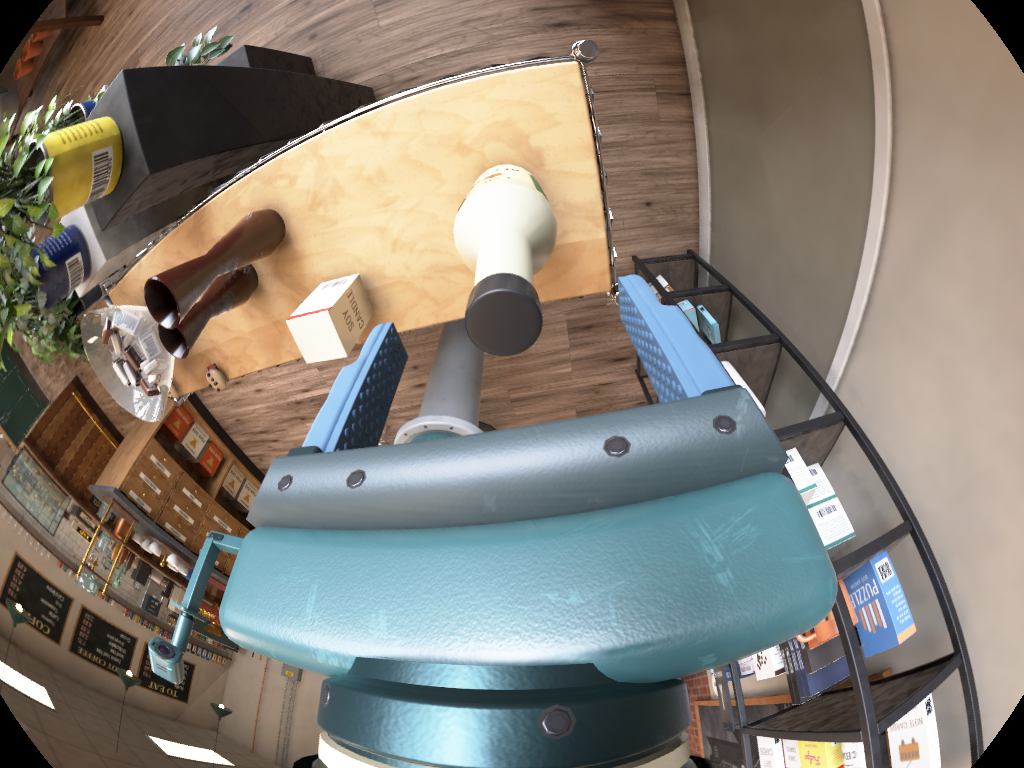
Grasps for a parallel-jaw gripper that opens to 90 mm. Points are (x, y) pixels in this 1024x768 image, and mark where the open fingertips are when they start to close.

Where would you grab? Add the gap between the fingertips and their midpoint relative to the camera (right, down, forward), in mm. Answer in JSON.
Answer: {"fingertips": [[165, 254], [200, 318]], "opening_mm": 75, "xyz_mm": [-307, -90, 228]}

